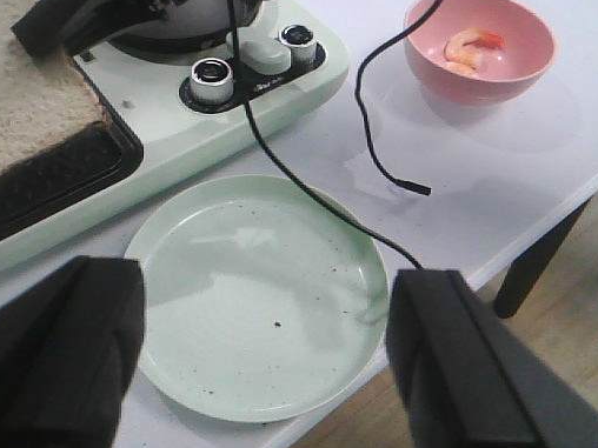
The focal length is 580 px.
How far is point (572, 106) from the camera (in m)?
0.546
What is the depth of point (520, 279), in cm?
108.0
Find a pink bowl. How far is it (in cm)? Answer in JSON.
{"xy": [511, 67], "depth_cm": 55.6}
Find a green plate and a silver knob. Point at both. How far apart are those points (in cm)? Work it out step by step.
Green plate: pixel (267, 296), depth ~ 40.4 cm
Silver knob: pixel (210, 84), depth ~ 43.1 cm
Gap across the image ~ 15.9 cm
Depth gap = 43.1 - 40.4 = 2.7 cm
Distance = sqrt(gap across the image**2 + depth gap**2) = sqrt(15.9**2 + 2.7**2) = 16.1 cm
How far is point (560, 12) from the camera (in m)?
0.641
